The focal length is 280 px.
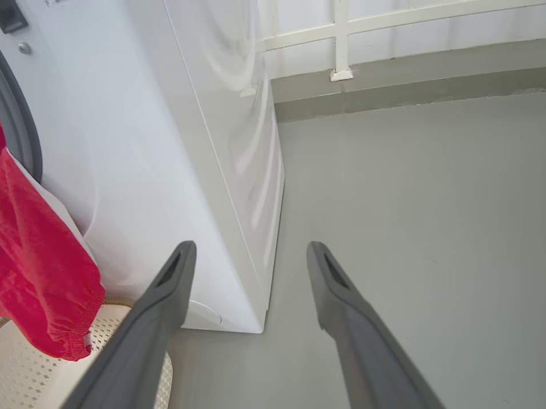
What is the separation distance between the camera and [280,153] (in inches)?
29.07

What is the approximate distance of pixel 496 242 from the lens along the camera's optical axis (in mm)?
527

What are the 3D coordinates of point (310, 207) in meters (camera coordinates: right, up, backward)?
(0.087, -0.008, -0.683)

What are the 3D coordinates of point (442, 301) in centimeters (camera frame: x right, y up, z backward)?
(27.0, -15.6, -46.3)

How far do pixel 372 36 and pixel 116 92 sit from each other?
46.38 inches

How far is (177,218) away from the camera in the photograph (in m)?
0.277

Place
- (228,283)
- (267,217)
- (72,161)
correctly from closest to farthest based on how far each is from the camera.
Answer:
(72,161) < (228,283) < (267,217)

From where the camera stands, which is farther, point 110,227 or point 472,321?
point 472,321

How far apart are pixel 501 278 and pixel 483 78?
705 mm

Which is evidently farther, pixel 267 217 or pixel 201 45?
pixel 267 217

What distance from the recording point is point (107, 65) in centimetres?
18.6

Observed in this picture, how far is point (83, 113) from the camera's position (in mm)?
215

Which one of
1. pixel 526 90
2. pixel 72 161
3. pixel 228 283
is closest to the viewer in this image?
pixel 72 161

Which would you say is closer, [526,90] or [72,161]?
[72,161]

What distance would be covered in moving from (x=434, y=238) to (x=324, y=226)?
203 mm

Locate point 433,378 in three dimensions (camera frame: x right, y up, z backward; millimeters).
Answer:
(220, -239, -383)

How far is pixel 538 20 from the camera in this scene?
102.5 centimetres

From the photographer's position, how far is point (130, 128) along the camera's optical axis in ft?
0.704

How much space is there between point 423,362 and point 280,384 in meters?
0.207

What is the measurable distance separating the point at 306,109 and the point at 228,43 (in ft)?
2.324

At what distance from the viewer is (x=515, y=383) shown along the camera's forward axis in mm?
366

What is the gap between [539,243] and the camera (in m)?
0.510

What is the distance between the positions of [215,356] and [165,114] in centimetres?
39.0
